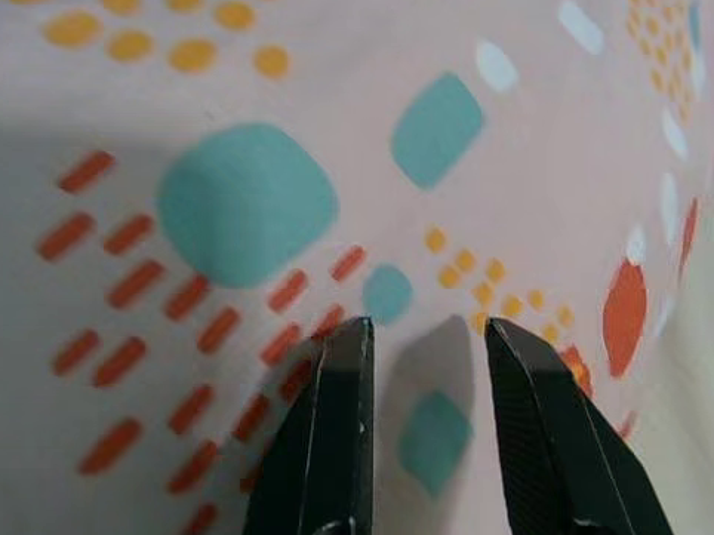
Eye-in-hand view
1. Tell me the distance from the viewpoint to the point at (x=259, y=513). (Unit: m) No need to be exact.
0.07 m
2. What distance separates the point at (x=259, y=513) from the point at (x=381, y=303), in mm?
52 mm
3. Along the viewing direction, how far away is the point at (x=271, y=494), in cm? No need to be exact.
7 cm
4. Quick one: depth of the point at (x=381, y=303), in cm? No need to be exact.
11 cm
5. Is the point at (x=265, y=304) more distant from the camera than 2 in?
yes
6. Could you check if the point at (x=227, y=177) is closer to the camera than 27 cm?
yes
